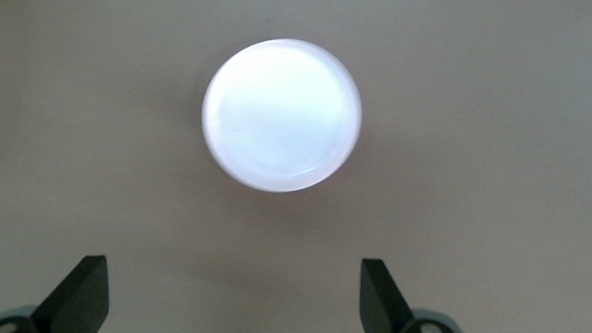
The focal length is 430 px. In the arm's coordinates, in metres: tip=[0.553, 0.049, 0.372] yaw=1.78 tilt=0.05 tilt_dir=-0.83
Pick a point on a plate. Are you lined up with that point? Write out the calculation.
Plate: pixel (281, 117)
Spot straight below the gripper: (267, 118)
Error right in the image: about 0.017 m
Error up in the image: about 0.003 m
Image right, in the arm's axes = (cos(yaw), sin(yaw)) = (cos(1.78), sin(1.78)) = (-0.208, 0.978)
Image up, in the arm's axes = (-sin(yaw), cos(yaw)) = (-0.978, -0.208)
Move = error right * image right + error up * image up = 0.017 * (-0.208, 0.978) + 0.003 * (-0.978, -0.208) = (-0.006, 0.016) m
Target = tip + move = (0.553, 0.049) + (-0.006, 0.016) = (0.547, 0.065) m
Distance to move = sqrt((-0.006)^2 + 0.016^2) = 0.017 m
Lined up (within 0.02 m)? 0.017 < 0.02, so yes
